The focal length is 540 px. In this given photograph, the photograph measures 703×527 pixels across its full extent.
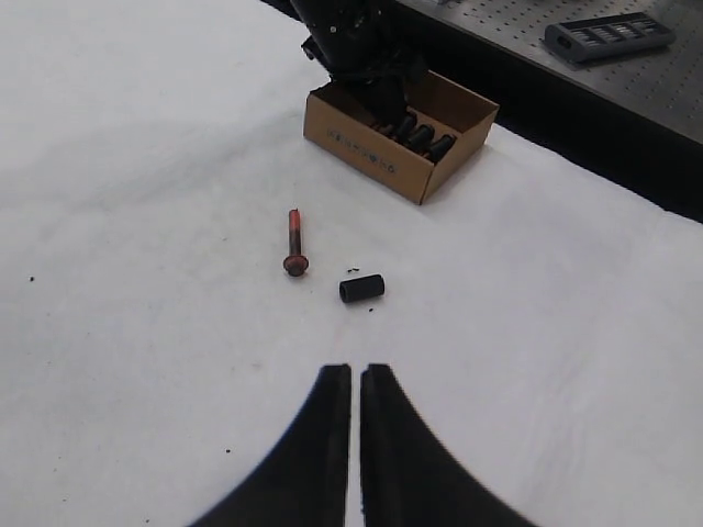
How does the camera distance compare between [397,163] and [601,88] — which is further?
[601,88]

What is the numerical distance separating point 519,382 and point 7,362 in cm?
36.7

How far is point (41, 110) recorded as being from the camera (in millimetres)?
544

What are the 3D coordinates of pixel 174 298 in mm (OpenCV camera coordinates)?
(-142, 47, 418)

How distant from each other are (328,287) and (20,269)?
239 millimetres

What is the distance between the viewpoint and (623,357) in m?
0.444

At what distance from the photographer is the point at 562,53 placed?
67.8 cm

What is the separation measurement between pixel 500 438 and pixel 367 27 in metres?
0.355

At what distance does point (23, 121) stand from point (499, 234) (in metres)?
0.481

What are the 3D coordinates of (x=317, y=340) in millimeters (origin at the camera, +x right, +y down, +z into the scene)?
(-29, 79, 412)

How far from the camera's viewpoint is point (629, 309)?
482 mm

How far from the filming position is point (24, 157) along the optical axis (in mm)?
497

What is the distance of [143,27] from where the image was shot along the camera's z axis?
68.0 centimetres

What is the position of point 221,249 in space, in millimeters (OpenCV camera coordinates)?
(-115, 10, 458)

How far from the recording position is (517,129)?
0.692 meters

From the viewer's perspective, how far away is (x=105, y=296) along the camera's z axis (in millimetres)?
411

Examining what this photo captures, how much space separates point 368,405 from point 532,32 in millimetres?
729

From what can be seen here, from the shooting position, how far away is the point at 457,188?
0.563 m

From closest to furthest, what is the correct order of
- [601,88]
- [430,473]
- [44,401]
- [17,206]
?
[430,473] → [44,401] → [17,206] → [601,88]

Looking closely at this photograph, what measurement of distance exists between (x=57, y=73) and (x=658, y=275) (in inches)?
25.92

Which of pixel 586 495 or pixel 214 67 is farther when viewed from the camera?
pixel 214 67

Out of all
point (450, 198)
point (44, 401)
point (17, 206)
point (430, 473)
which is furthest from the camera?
point (450, 198)

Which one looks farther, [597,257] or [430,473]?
[597,257]
